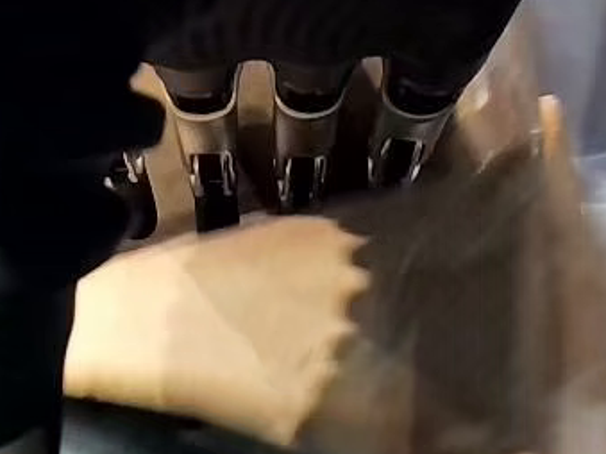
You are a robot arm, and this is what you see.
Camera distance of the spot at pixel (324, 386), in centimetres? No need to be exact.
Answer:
~11 centimetres
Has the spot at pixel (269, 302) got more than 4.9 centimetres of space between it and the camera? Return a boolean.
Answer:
true
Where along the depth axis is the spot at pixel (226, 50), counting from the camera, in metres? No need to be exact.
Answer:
~0.08 metres
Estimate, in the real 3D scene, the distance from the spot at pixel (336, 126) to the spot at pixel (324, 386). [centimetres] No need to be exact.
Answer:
~5 centimetres
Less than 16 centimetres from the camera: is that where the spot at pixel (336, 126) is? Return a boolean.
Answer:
true
